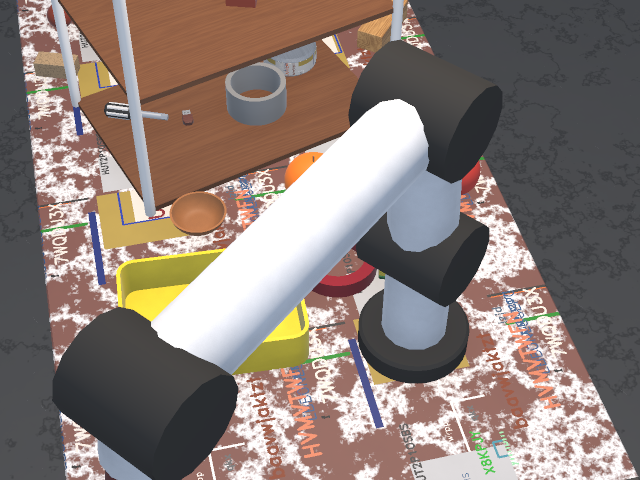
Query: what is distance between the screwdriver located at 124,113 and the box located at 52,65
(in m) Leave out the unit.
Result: 0.17
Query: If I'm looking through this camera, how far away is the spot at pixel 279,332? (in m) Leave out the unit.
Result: 1.48
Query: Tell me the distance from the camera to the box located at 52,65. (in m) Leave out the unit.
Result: 1.80
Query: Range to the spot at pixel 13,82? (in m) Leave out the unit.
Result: 3.05
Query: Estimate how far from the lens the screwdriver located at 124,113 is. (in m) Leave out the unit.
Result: 1.73
